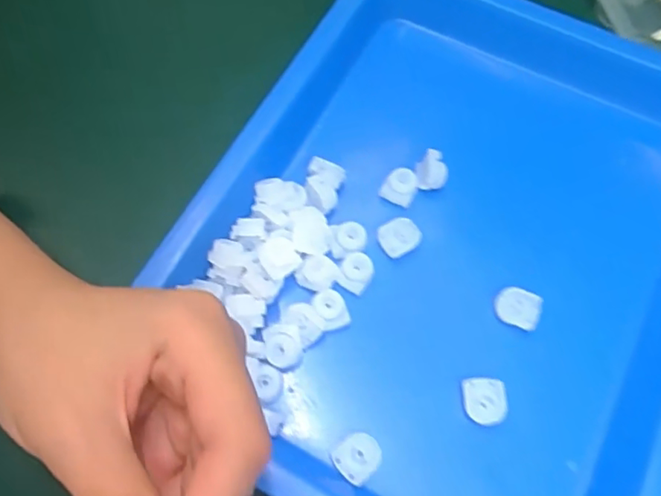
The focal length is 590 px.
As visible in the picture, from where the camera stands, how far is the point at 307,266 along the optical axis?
0.271 m

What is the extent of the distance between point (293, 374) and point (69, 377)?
0.117 meters

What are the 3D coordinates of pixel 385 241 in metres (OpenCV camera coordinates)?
(0.026, -0.003, 0.282)

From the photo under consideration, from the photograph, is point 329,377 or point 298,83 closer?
point 329,377

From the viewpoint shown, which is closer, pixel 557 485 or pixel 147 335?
pixel 147 335

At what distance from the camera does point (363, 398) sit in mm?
268

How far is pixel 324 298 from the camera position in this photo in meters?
0.267

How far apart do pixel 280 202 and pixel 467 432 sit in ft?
0.442

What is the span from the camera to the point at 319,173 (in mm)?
286

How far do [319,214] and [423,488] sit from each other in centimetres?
13.1

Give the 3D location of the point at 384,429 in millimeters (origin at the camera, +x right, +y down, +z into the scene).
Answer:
(24, 82, 267)

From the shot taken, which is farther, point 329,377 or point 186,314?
point 329,377

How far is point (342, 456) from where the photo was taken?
0.791 feet

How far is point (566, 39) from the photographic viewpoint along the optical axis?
12.66 inches

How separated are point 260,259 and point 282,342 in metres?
0.040

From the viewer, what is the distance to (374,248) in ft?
0.935

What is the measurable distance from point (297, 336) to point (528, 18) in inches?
8.27

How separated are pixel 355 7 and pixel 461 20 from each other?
5.9 cm

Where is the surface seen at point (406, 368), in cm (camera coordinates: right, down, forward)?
(3.5, 5.6, 27.7)

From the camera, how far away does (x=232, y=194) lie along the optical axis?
27.2 cm

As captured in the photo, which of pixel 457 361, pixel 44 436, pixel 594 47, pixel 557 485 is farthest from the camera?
pixel 594 47

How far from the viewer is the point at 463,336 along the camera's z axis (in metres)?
0.284

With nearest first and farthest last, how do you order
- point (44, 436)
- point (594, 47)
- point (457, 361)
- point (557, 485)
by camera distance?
point (44, 436) → point (557, 485) → point (457, 361) → point (594, 47)
